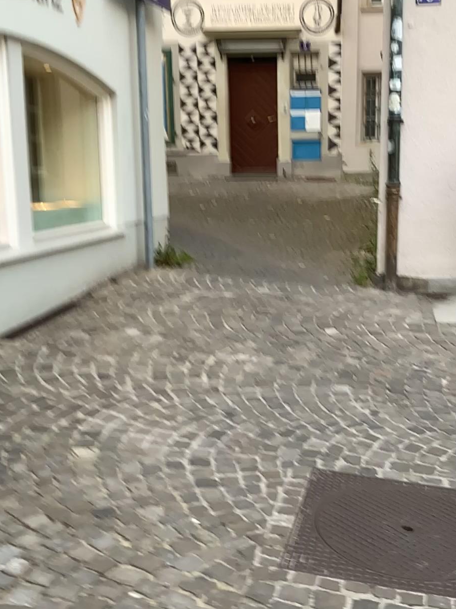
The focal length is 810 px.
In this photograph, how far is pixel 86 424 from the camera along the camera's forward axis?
376 centimetres

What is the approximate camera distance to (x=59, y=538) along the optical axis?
279 cm

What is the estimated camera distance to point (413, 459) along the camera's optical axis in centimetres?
355

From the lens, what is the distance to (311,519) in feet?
9.82

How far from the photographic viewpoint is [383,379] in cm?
454

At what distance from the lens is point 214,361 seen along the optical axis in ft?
15.6

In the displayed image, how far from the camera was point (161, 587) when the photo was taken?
2526 millimetres

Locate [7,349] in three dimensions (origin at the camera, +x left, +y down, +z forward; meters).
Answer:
(1.30, 0.27, 4.85)

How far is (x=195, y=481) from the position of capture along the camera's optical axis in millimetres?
3238

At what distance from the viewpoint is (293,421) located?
154 inches

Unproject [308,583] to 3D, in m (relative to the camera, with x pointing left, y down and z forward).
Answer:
(-0.26, 0.90, 2.58)
